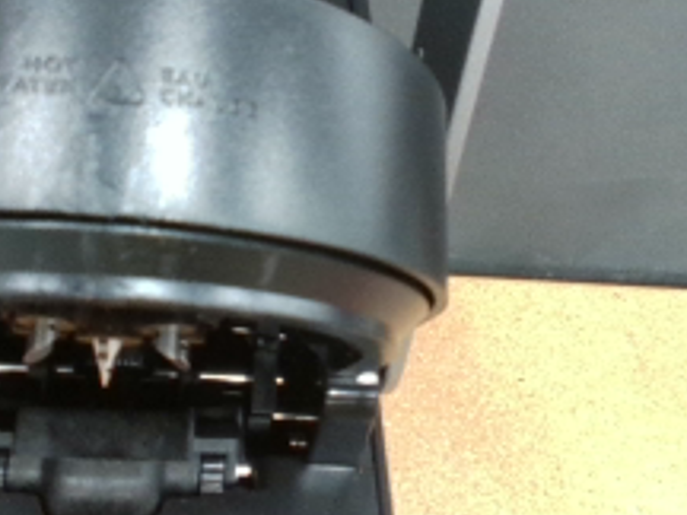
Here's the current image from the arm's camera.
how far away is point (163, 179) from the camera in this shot 11 cm.
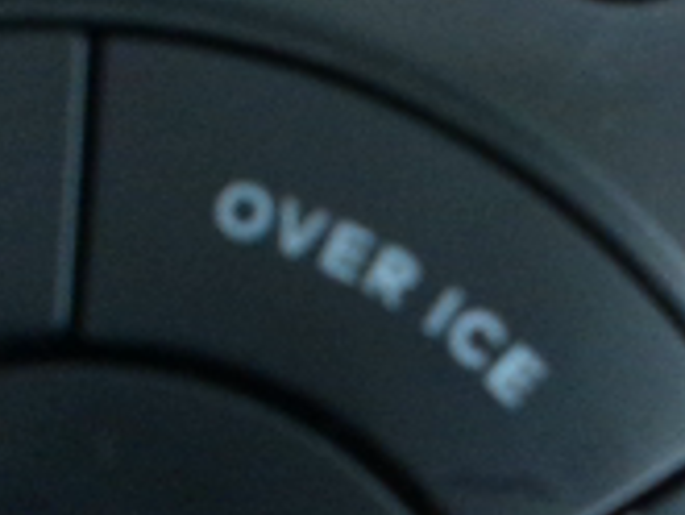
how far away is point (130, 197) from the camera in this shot 5 cm.
